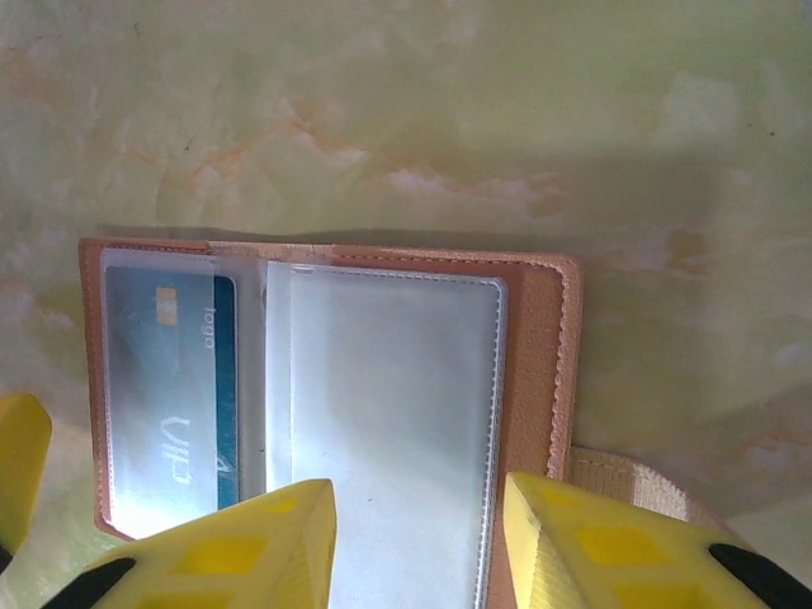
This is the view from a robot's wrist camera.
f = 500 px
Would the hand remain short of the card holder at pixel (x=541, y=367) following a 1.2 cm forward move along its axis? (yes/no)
yes
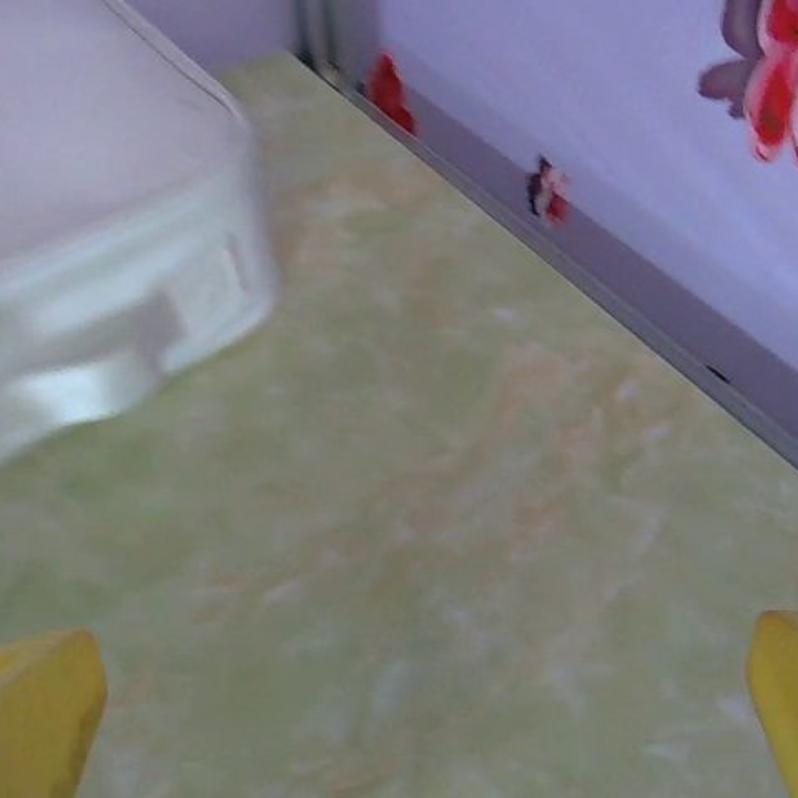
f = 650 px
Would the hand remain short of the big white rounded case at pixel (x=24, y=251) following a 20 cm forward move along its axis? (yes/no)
no
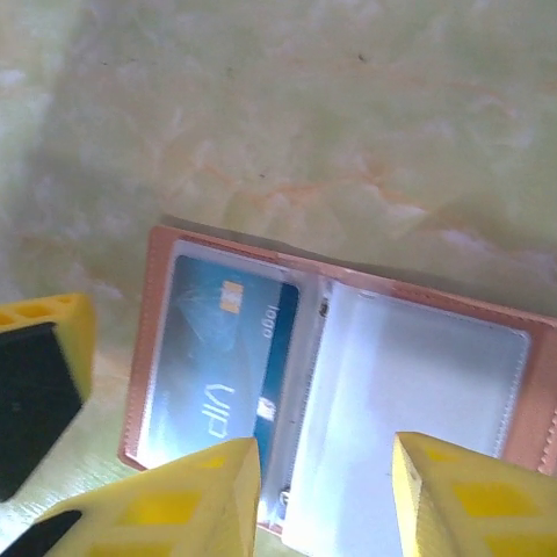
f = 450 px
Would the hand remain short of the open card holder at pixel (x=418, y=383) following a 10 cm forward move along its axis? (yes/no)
no
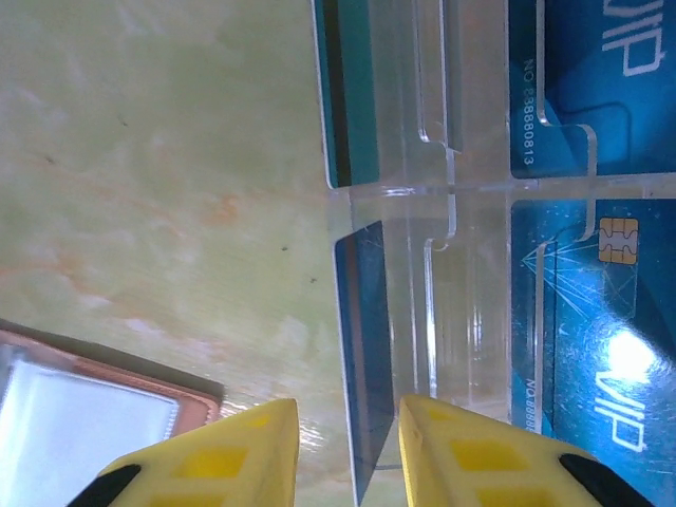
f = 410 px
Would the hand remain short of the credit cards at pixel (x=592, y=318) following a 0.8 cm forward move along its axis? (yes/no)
yes
